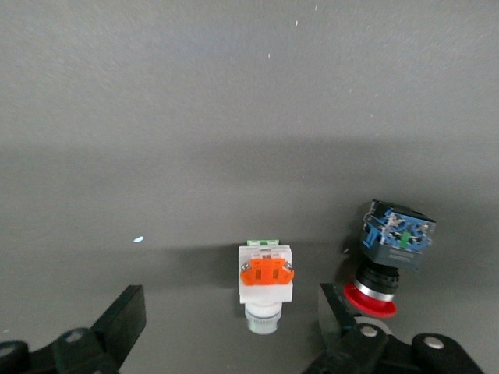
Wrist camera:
### How far ahead of your fingertips is the orange clip at (267, 272), counting only the way the gripper faces (centimetres)?
3.7 centimeters.

### To get my fingers lined up with the orange clip at (267, 272), which way and how far do I move sideways (centimetres)?
2.0 centimeters right.

